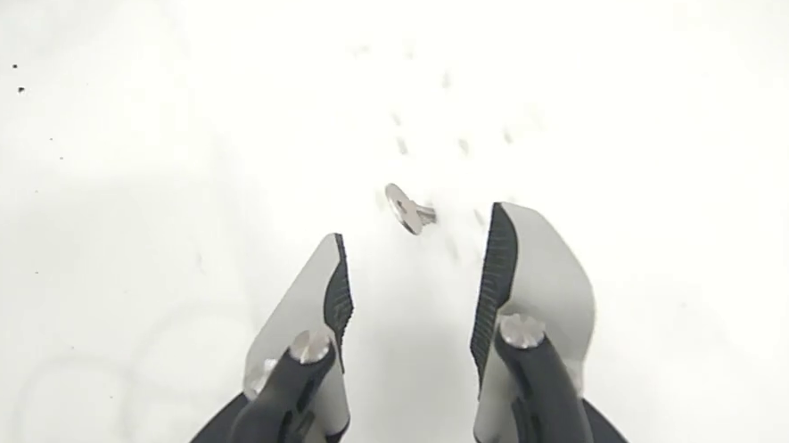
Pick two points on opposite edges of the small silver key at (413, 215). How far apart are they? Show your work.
Physical size ≈ 2.0 cm
Edge pixels: (385, 197), (429, 225)
Size in the image = √((429 − 385)² + (225 − 197)²) = 52 px
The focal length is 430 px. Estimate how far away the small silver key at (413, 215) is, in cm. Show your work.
Distance from the camera = focal length × physical size / size in the image = 430 × 2.0 / 52 = 16.5 cm
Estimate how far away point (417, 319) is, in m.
0.159
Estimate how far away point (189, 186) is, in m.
0.186
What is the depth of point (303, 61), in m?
0.189
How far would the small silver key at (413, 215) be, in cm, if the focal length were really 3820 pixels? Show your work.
Distance from the camera = focal length × physical size / size in the image = 3820 × 2.0 / 52 = 146.9 cm
